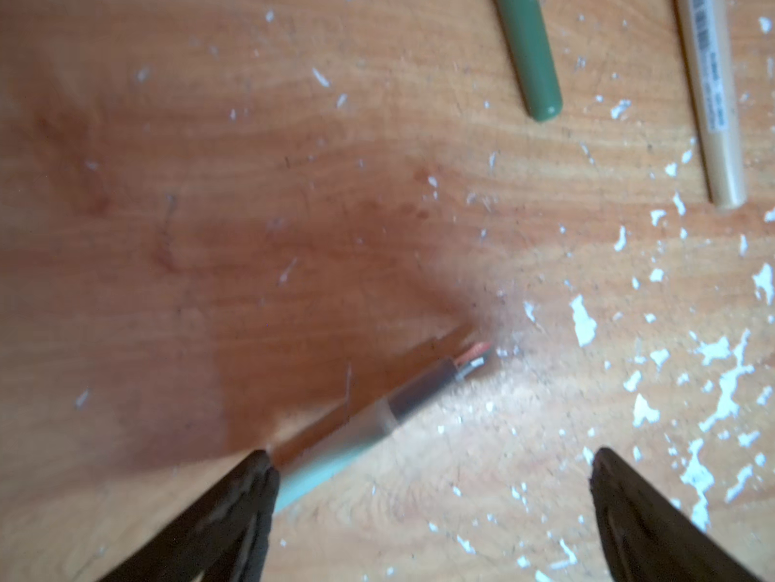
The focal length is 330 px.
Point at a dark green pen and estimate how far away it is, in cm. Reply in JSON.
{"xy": [535, 86], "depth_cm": 10.1}
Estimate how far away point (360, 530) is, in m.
0.124
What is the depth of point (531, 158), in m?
0.113
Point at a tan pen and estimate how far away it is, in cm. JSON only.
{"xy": [716, 105], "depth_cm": 11.7}
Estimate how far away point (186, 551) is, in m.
0.064
